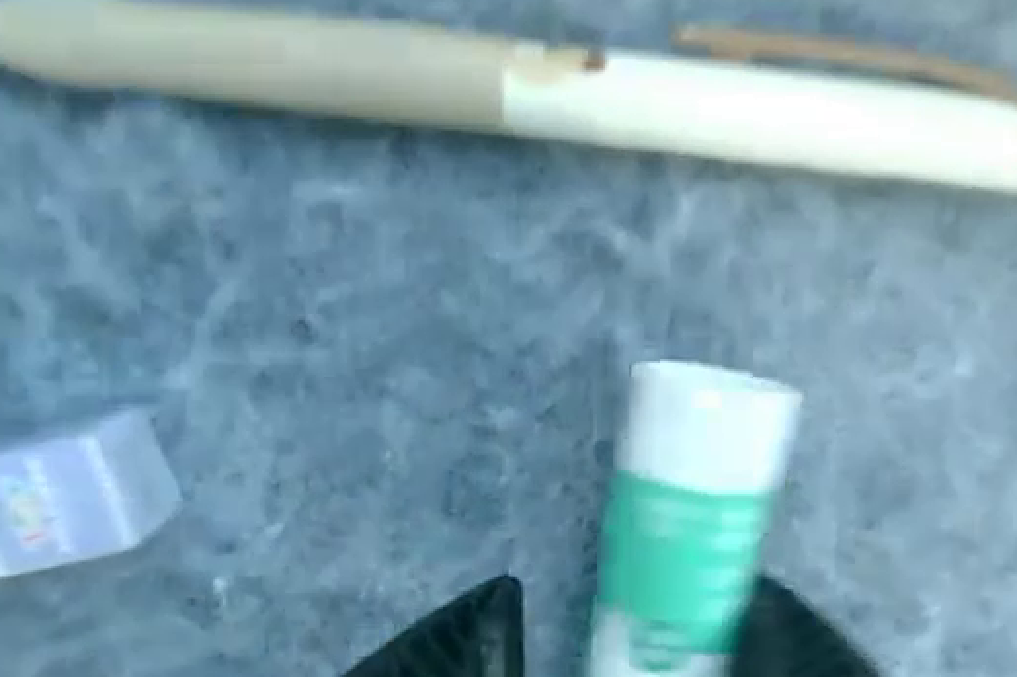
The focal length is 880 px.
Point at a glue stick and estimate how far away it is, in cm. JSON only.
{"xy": [707, 434], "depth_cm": 10.2}
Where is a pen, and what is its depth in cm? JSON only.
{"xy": [914, 118], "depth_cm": 10.6}
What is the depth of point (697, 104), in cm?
10.7
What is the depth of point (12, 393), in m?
0.12
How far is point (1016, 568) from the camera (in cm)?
12.5
